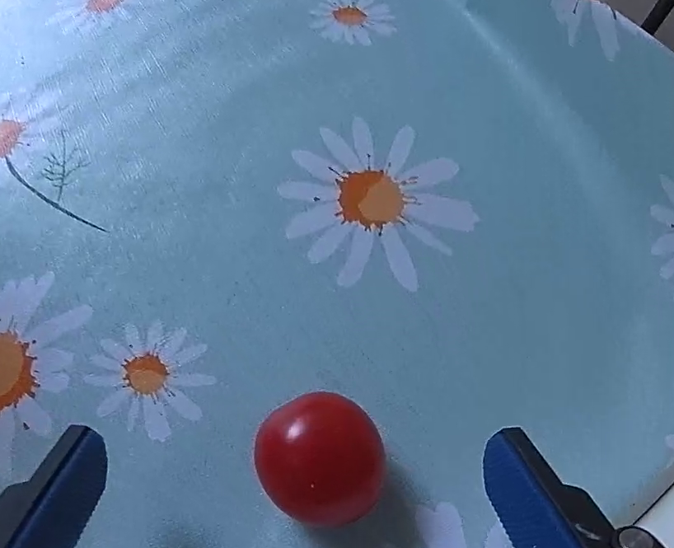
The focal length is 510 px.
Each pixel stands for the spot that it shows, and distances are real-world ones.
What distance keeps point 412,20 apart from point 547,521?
210 millimetres

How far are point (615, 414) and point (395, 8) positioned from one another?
195 mm

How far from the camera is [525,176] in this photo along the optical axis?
6.93 inches

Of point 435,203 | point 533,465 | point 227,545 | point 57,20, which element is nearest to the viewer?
point 533,465

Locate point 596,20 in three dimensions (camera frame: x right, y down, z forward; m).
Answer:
(0.097, -0.093, 0.151)

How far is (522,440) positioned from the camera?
10.2 cm

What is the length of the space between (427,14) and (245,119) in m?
0.107

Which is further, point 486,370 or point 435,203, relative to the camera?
point 435,203

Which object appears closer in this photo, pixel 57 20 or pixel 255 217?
pixel 255 217

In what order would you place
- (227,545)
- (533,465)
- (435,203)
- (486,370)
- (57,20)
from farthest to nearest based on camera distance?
1. (57,20)
2. (435,203)
3. (486,370)
4. (227,545)
5. (533,465)

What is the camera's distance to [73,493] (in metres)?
0.082

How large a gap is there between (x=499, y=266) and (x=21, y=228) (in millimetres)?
168

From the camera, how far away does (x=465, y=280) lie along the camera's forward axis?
0.514ft

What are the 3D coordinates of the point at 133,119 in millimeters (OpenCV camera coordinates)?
(-79, -62, 181)

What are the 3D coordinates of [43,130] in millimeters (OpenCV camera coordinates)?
(-120, -61, 178)

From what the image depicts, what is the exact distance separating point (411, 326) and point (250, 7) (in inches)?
6.58

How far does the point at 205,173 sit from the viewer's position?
0.559 feet

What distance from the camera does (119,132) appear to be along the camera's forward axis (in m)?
0.178

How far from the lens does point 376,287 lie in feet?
0.506

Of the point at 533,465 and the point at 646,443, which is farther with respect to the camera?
the point at 646,443

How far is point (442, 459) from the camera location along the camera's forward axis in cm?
13.2

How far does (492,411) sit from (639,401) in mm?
53

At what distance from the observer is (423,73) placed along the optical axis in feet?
0.645
